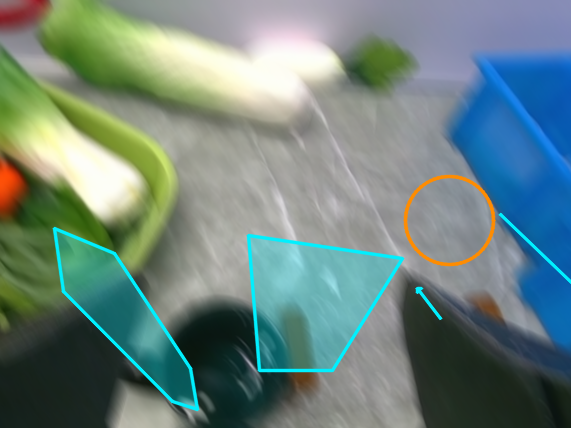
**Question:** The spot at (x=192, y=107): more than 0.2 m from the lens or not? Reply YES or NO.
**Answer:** YES

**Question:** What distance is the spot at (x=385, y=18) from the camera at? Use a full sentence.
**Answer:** The estimated depth of the spot at (x=385, y=18) from the camera is 0.594 m.

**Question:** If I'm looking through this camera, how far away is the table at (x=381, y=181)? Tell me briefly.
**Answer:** The depth of the table at (x=381, y=181) is 0.547 m.

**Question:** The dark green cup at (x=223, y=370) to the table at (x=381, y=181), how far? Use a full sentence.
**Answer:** The real-world distance between the dark green cup at (x=223, y=370) and the table at (x=381, y=181) is approximately 0.298 m.

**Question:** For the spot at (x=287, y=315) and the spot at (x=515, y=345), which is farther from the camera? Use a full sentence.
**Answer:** Comparing the spot at (x=287, y=315) with the spot at (x=515, y=345), the object at greater depth is the spot at (x=287, y=315).

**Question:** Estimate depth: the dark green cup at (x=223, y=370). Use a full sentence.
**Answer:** Looking through the camera, the dark green cup at (x=223, y=370) is about 0.371 m away.

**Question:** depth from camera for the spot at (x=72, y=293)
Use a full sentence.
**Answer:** The camera is separated from the spot at (x=72, y=293) by 0.358 m.

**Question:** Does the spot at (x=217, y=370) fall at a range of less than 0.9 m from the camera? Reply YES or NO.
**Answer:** YES

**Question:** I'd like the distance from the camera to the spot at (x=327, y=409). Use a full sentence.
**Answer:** The z-distance from the camera to the spot at (x=327, y=409) is 0.382 m.

